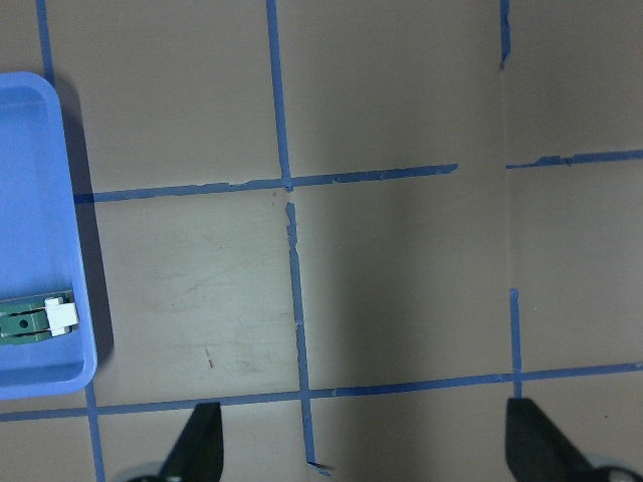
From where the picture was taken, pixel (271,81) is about 49.7 cm away.
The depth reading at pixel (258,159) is 50.6 cm.
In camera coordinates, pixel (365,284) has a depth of 52.1 cm.
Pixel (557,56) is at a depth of 49.8 cm.
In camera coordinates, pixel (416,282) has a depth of 52.1 cm.
